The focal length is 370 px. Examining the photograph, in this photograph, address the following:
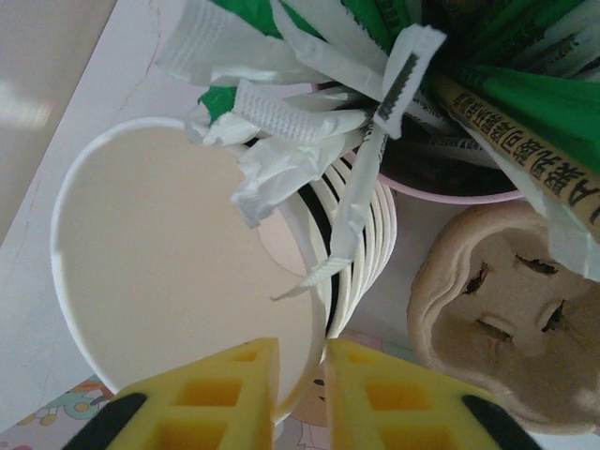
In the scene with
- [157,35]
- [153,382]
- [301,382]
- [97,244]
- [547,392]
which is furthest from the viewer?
[157,35]

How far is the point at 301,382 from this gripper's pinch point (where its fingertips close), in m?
0.009

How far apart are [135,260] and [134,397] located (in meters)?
0.085

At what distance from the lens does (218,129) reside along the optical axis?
67 mm

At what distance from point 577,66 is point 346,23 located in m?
0.071

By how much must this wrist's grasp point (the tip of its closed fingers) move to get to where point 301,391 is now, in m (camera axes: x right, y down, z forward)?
(-0.001, 0.011, 0.004)

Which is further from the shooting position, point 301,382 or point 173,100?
point 173,100

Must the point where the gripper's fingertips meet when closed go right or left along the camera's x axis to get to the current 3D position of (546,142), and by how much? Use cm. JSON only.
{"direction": "right", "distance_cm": 5.4}

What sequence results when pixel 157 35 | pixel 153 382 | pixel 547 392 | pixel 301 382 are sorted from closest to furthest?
pixel 153 382 → pixel 301 382 → pixel 547 392 → pixel 157 35

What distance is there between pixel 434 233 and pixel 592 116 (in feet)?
0.668

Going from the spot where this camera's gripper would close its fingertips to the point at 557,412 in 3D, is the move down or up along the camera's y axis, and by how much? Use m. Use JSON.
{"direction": "down", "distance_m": 0.061}

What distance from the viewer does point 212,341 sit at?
14.3 centimetres

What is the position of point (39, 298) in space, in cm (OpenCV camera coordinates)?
(-31.8, 9.0, 44.8)

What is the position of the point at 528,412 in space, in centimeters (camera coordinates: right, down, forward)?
(11.8, 9.7, 18.8)

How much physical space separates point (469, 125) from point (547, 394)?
16.3 centimetres

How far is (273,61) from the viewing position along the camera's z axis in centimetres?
7.4

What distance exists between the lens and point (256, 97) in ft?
0.204

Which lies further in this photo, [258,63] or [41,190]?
[41,190]

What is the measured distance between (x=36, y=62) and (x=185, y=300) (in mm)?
341

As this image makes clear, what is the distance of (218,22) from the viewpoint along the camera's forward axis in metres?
0.061

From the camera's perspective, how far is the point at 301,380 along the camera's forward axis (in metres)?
0.097

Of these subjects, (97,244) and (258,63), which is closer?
(258,63)

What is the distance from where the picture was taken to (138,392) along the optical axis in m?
0.065

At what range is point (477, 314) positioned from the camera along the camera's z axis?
8.84 inches

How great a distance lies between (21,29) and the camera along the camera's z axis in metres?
0.322

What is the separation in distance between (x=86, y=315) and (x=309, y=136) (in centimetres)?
10.0

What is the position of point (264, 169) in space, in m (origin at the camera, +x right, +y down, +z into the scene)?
(-0.006, -0.010, 0.068)
